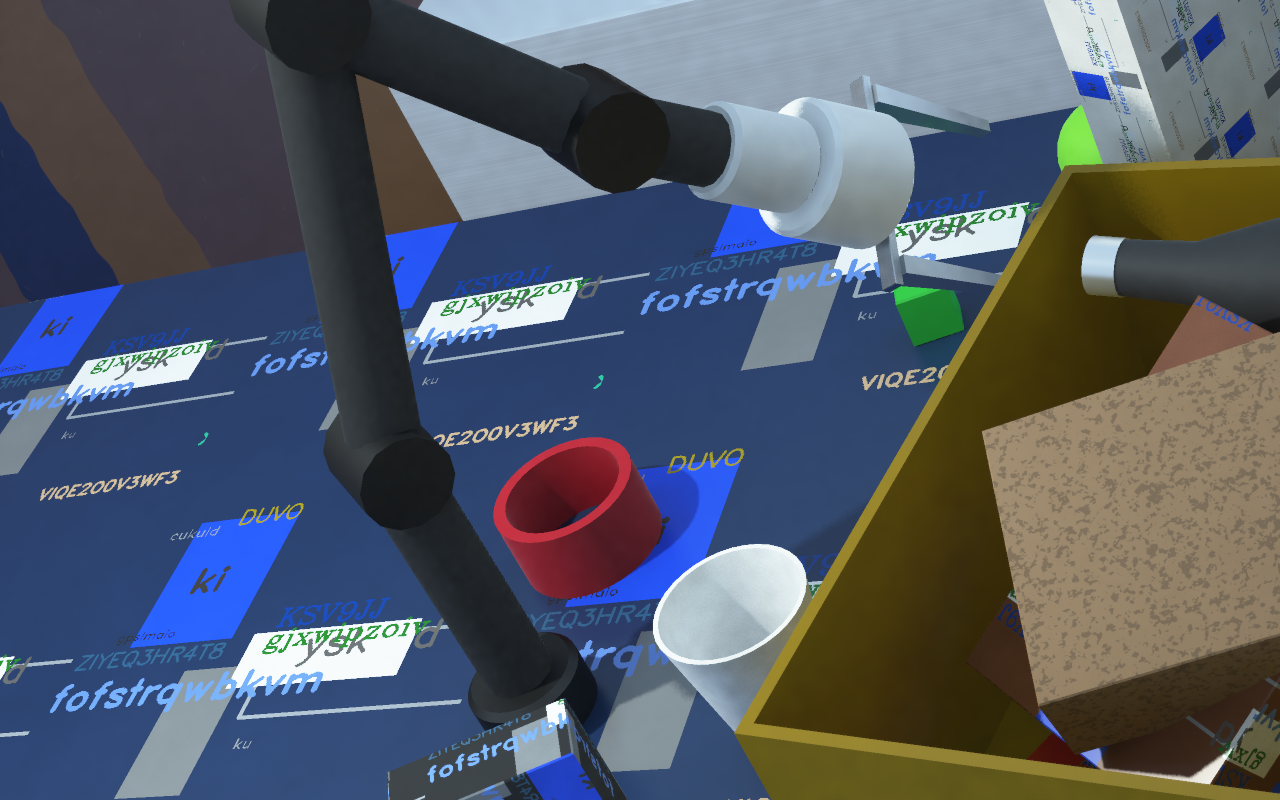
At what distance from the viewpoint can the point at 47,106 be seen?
3459 millimetres

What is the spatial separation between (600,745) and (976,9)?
1.291m

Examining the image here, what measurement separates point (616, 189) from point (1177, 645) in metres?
0.375

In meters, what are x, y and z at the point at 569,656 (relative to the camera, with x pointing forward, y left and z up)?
(1.332, 0.040, -0.145)

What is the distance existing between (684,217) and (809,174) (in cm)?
46.7

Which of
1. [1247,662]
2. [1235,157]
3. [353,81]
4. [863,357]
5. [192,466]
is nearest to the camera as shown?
[1247,662]

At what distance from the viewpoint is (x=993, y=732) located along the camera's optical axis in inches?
47.13

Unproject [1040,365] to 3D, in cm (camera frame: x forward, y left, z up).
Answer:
(122.6, -20.8, 1.8)

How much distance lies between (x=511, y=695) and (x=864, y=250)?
0.437 m

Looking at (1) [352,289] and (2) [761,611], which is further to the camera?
(2) [761,611]

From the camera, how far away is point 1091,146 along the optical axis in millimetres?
1467

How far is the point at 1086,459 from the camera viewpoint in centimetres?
105.7

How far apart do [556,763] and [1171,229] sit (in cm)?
44.5

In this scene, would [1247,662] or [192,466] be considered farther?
[192,466]

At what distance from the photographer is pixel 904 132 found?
1288mm

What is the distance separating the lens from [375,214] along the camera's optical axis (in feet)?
3.858

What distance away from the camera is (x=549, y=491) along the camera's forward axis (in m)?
1.479

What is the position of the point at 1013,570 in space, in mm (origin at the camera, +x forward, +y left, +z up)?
(1044, -165, -75)

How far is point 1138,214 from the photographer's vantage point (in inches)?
49.08

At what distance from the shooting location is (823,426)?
145.8cm

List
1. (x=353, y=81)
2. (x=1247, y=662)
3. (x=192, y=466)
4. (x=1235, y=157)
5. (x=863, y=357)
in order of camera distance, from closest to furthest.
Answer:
(x=1247, y=662) → (x=353, y=81) → (x=1235, y=157) → (x=863, y=357) → (x=192, y=466)

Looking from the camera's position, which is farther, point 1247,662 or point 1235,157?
point 1235,157

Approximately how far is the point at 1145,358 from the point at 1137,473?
11.42 inches
